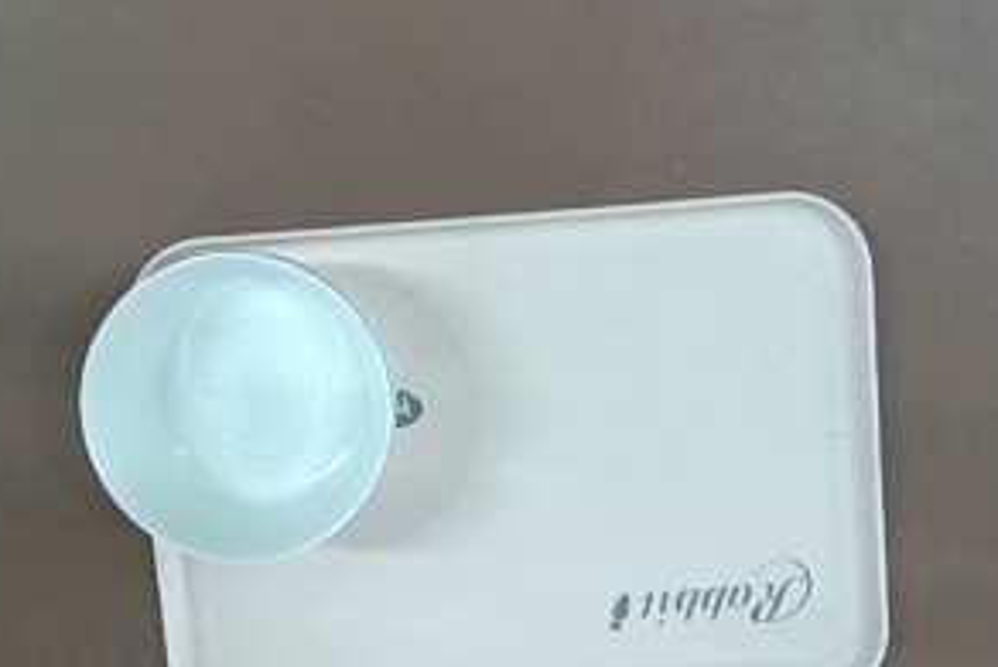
The camera is separated from the white cup located at <234, 395> by 0.544 m.
